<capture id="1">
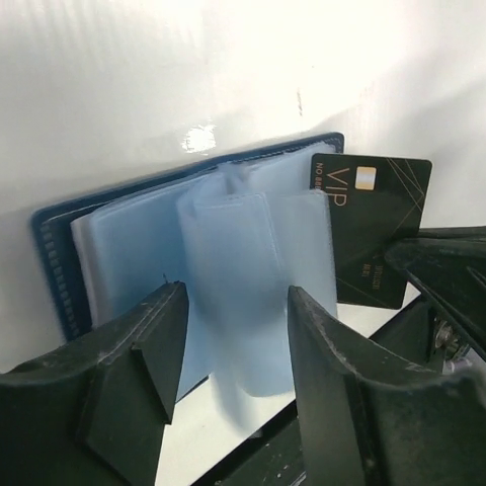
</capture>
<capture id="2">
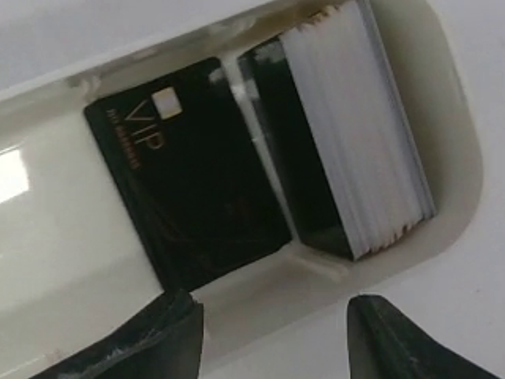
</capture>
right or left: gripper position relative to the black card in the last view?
right
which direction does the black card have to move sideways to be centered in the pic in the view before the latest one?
left
